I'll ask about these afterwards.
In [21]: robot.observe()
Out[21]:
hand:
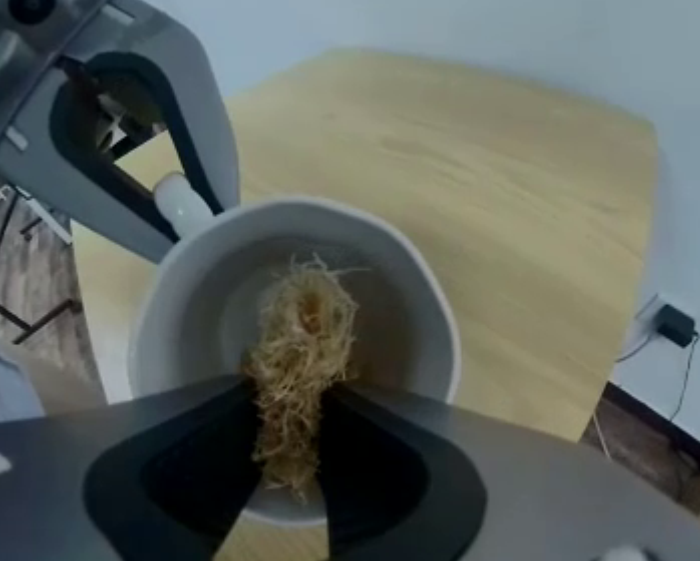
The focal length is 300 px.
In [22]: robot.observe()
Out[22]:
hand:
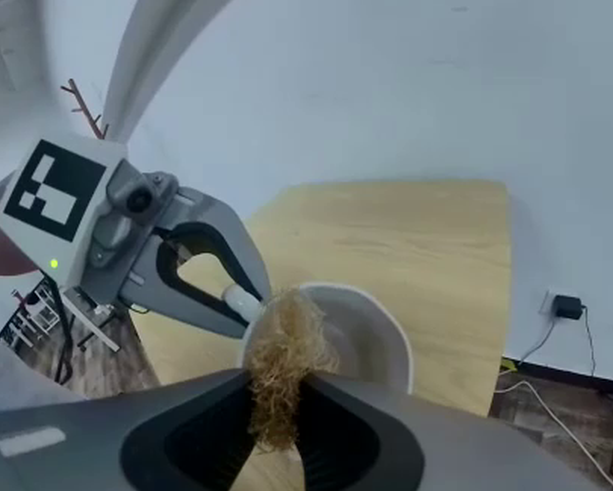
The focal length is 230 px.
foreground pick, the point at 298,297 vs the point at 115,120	The point at 298,297
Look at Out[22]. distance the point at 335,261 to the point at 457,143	369 mm
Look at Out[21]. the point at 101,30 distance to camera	65 mm
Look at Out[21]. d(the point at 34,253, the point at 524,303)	2426 mm
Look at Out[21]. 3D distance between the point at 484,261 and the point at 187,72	214 mm
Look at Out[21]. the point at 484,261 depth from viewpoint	217 mm
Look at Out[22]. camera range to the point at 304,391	89 mm
